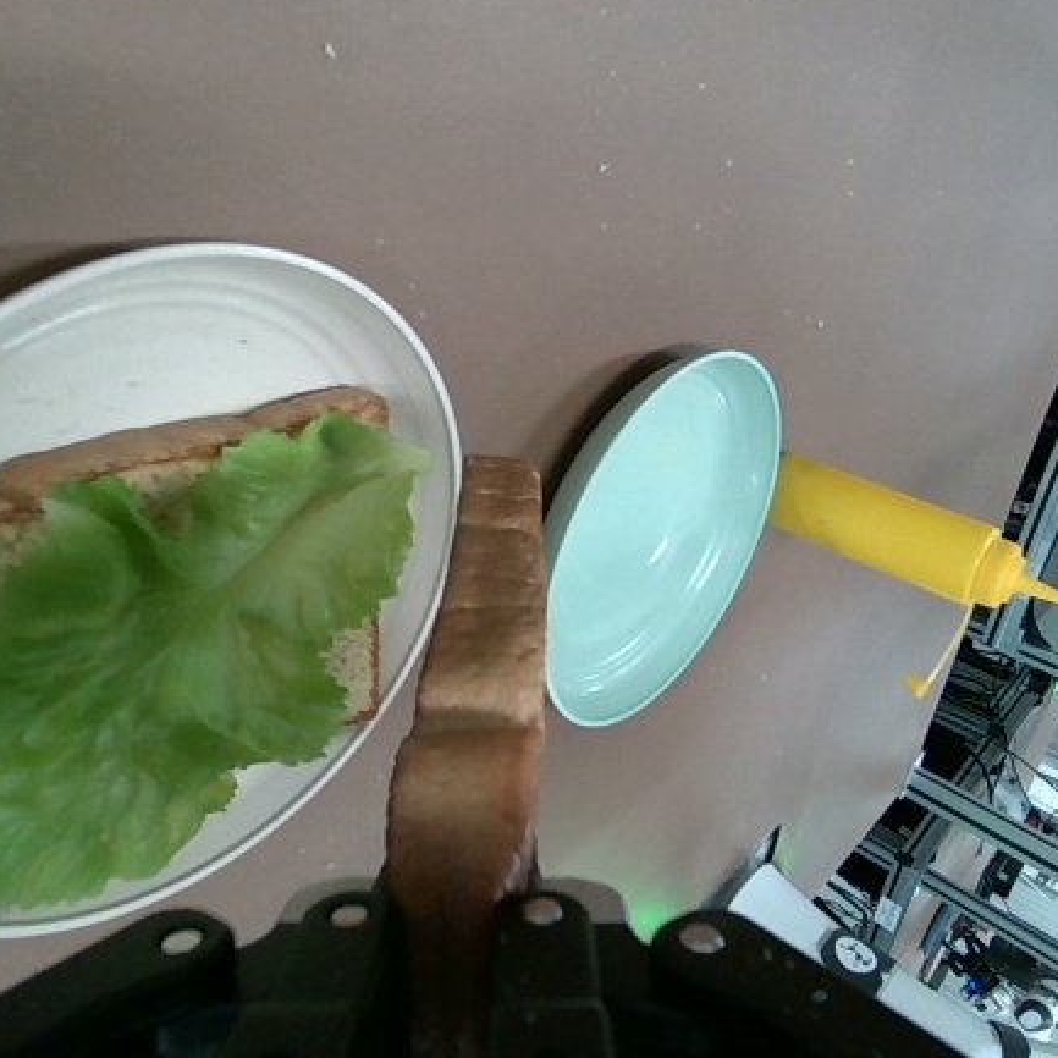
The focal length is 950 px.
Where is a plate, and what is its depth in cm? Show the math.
Position in the image: (658, 509)
Opposite edges: (569, 716), (731, 352)
Span in pixels = √((731 - 569)² + (716 - 352)²) = 398 px
Actual span ≈ 19.7 cm
Distance = focal length · actual span / span in pixels = 950 · 19.7 / 398 = 47.0 cm
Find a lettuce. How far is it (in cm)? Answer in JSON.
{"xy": [142, 660], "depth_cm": 24.5}
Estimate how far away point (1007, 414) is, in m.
1.144
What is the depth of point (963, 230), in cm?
75.3
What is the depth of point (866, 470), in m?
0.779
